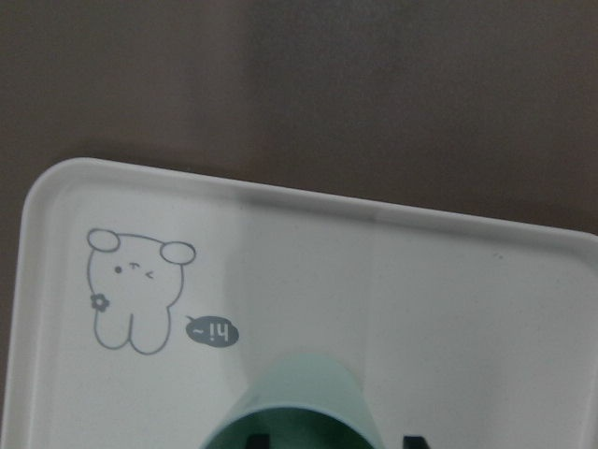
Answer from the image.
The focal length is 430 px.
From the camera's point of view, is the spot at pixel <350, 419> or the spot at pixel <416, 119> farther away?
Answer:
The spot at pixel <416, 119> is the more distant one.
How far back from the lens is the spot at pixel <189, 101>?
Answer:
Approximately 22.9cm.
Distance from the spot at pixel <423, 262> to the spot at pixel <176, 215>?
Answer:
About 13.0cm, straight-line.
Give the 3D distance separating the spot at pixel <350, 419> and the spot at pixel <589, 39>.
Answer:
About 21.1cm apart.
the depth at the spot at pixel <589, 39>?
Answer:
That's 21.1cm.
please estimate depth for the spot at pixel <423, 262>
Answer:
About 21.7cm.
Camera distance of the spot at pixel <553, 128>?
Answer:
It's about 21.4cm away.
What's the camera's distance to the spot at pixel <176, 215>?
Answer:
Around 22.8cm.
